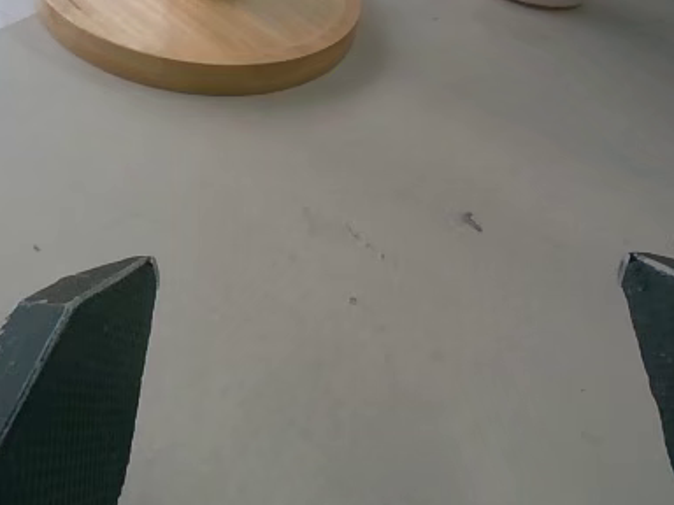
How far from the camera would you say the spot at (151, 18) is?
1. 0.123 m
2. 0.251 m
2
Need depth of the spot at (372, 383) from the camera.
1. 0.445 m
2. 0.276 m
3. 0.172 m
3
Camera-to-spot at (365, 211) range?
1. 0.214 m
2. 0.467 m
1
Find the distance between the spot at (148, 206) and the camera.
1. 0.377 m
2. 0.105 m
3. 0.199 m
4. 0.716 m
3
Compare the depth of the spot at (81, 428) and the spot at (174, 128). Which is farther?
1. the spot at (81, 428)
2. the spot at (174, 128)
2
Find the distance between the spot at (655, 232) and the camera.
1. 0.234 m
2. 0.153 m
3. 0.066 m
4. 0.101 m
1
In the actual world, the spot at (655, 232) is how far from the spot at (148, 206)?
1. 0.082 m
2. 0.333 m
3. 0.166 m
3
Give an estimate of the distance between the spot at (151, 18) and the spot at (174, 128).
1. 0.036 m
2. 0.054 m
2
